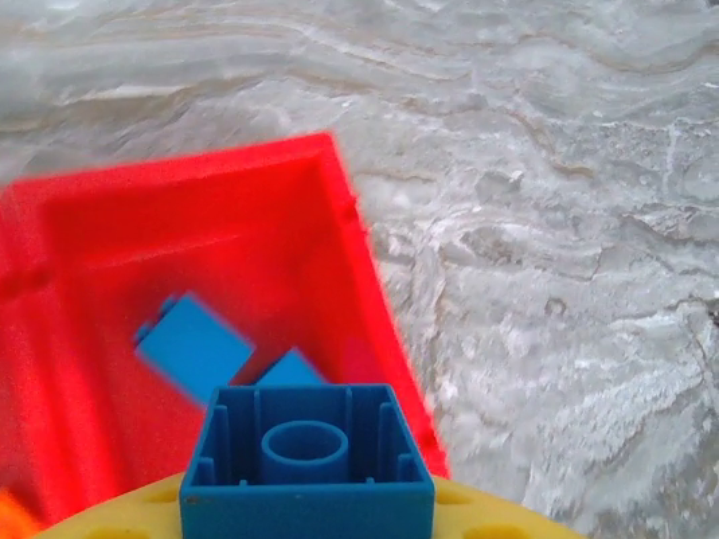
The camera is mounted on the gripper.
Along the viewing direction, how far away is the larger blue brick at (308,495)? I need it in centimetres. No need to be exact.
6

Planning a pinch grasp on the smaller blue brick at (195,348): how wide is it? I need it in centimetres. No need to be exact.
4

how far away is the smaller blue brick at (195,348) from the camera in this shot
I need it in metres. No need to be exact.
0.22

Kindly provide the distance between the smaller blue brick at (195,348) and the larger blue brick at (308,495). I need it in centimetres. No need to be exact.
16

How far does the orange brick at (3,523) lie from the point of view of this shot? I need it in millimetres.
206

